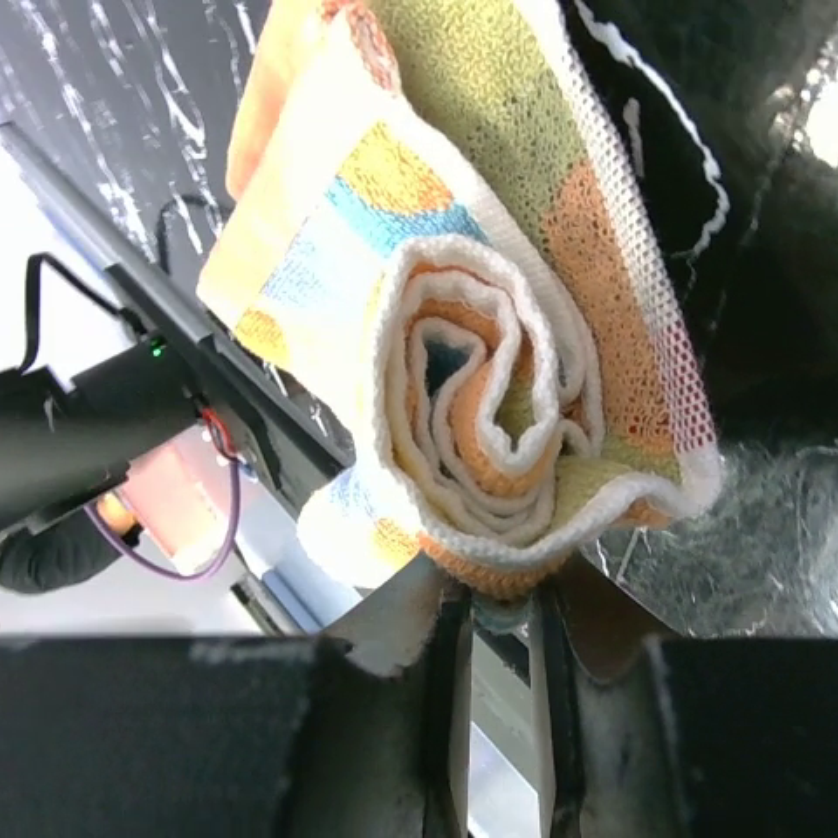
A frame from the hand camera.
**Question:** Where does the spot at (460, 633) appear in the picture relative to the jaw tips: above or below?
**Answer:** below

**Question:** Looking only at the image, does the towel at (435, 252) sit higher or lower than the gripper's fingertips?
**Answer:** higher

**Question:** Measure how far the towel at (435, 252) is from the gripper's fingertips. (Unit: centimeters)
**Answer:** 6.4 centimetres

